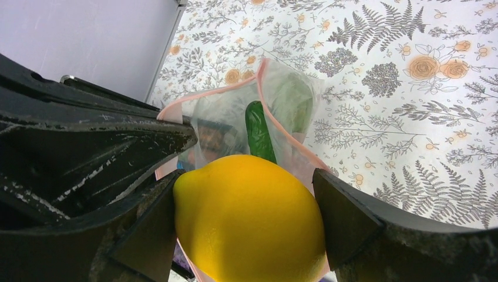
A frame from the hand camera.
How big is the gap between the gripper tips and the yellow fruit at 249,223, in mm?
49 millimeters, roughly.

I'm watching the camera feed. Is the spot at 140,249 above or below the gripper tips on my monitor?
In the picture, the spot at 140,249 is below the gripper tips.

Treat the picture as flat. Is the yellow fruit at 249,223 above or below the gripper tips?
The yellow fruit at 249,223 appears below the gripper tips in the picture.

